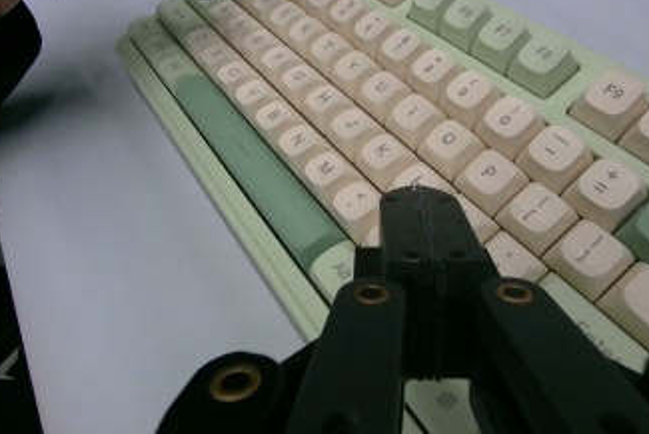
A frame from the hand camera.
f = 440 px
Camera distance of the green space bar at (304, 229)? about 14.5 cm
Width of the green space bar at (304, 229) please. about 1.8 cm
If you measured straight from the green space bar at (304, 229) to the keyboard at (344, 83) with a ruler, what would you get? about 6.6 cm
